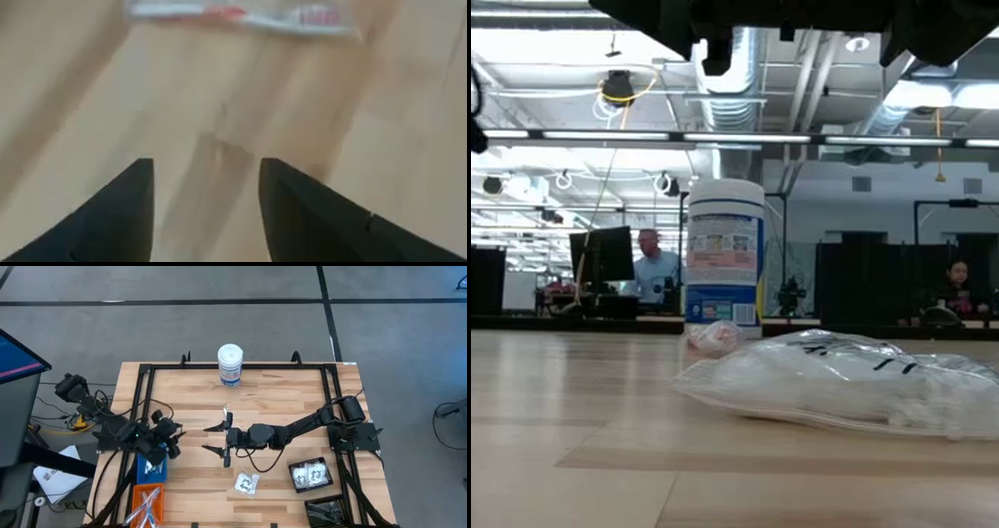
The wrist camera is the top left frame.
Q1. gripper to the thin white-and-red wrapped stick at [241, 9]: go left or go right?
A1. right

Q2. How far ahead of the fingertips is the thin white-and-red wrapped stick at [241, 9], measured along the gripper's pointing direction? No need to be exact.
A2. about 26 centimetres

